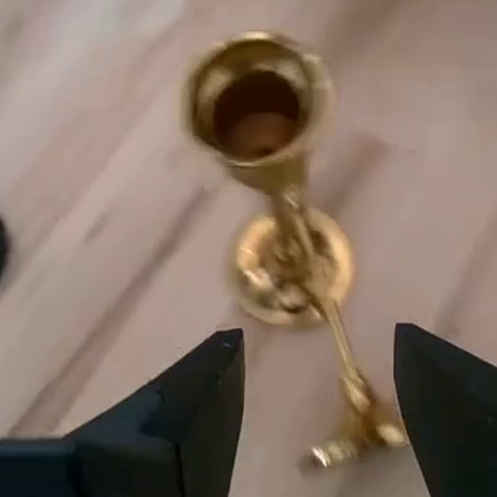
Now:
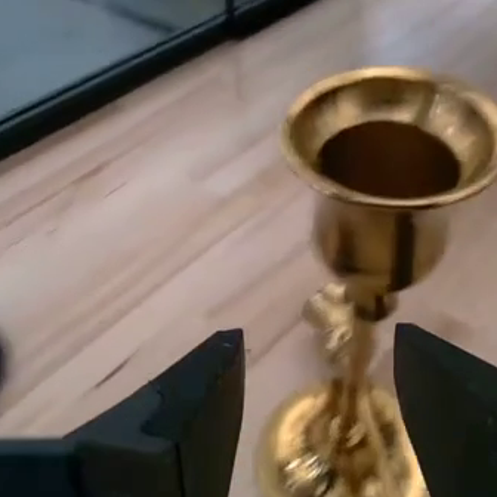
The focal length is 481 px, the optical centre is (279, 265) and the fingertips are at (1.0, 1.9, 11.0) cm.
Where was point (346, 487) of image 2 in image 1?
[295, 289]
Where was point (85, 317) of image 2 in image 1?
[56, 187]
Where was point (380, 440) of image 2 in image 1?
[311, 246]
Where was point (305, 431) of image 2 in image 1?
[260, 251]
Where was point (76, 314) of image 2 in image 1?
[48, 185]
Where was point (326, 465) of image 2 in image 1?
[275, 278]
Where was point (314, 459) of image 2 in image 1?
[265, 271]
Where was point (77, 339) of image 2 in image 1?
[56, 208]
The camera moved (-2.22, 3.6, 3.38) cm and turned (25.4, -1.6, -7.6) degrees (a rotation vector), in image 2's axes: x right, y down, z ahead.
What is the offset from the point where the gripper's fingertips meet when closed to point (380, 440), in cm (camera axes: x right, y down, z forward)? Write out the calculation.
In image 1: (311, 246)
Lens distortion: small
With the camera's turn undone = (311, 246) rotated by (-25.4, 1.6, 7.6) degrees = (315, 476)
Shift in x = 315 − 380 = -65 px
Pixels from centre = 315 − 279 = 36 px
Depth = (focal length × move right − pixels from centre × move ahead) ÷ shift = (481 × (-2.22) − 36 × 3.38) ÷ (-65) = (-1067.82 − 121.68) ÷ (-65) = -1189.5 ÷ (-65) = 18.3 cm
Right of the camera = (x − centre x) × depth ÷ focal length = (380 − 279) × 18.3 ÷ 481 = 3.8 cm
Down from the camera = (y − centre y) × depth ÷ focal length = (440 − 265) × 18.3 ÷ 481 = 6.7 cm
Offset = (right, down, depth) − fingertips = (3.8, 6.7, 18.3) − (1.0, 1.9, 11.0) = (2.8, 4.8, 7.3) cm
If I closed now, would that point be between the fingertips? no
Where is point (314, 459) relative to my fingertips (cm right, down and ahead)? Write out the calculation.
In image 1: (265, 271)
Lens distortion: small
With the camera's turn undone = (265, 271) rotated by (-25.4, 1.6, 7.6) degrees = (262, 499)
Shift in x = 262 − 314 = -52 px
Pixels from centre = 262 − 279 = -17 px
Depth = (focal length × move right − pixels from centre × move ahead) ÷ shift = (481 × (-2.22) − (-17) × 3.38) ÷ (-52) = (-1067.82 − (-57.46)) ÷ (-52) = -1010.36 ÷ (-52) = 19.4 cm
Right of the camera = (x − centre x) × depth ÷ focal length = (314 − 279) × 19.4 ÷ 481 = 1.4 cm
Down from the camera = (y − centre y) × depth ÷ focal length = (459 − 265) × 19.4 ÷ 481 = 7.8 cm
Offset = (right, down, depth) − fingertips = (1.4, 7.8, 19.4) − (1.0, 1.9, 11.0) = (0.4, 5.9, 8.4) cm
If I closed now, would that point be between the fingertips? no
